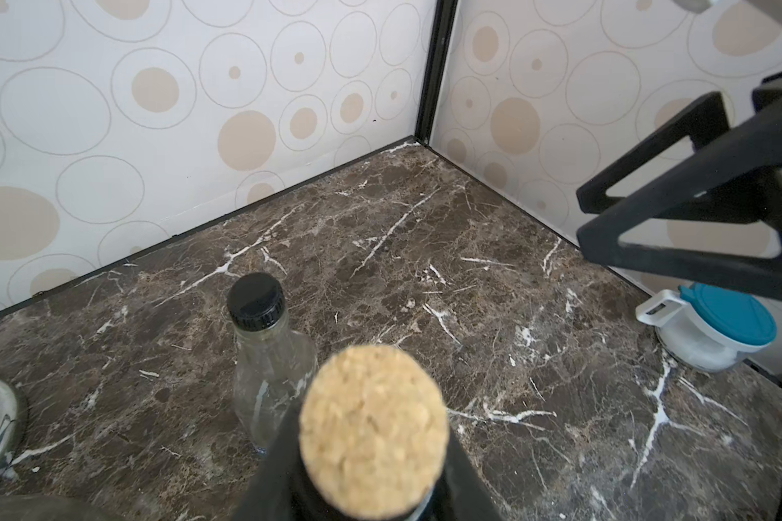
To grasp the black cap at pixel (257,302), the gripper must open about 2.8 centimeters.
